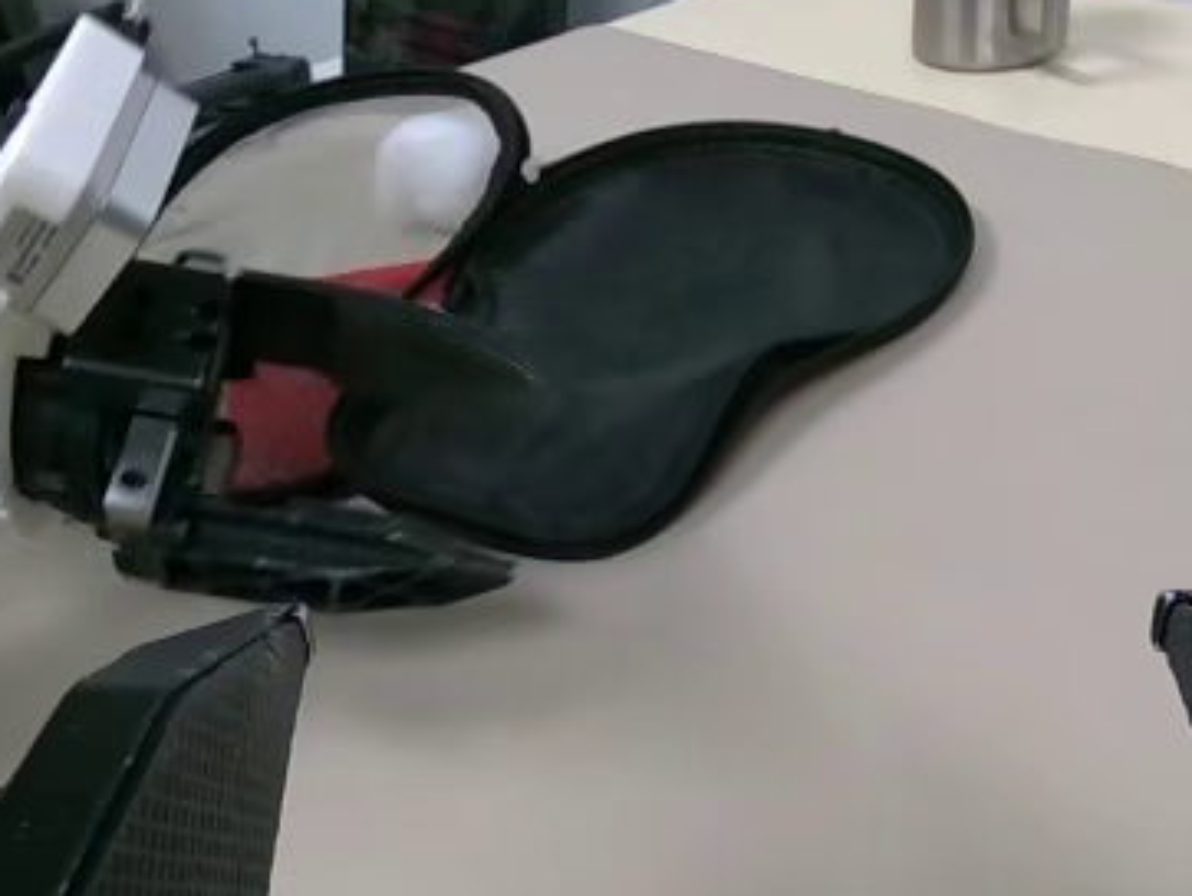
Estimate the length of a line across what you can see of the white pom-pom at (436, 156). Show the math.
Physical size ≈ 4.9 cm
Edge pixels: (436, 113), (436, 228)
Size in the image = 228 − 113 = 115 px
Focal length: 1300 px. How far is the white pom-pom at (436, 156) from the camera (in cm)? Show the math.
Depth = focal length × physical size / size in the image = 1300 × 4.9 / 115 = 55.4 cm
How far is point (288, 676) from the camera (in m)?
0.101
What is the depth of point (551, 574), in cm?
36.4
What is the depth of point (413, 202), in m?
0.545
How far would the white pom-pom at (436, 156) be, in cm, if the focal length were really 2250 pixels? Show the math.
Depth = focal length × physical size / size in the image = 2250 × 4.9 / 115 = 95.9 cm
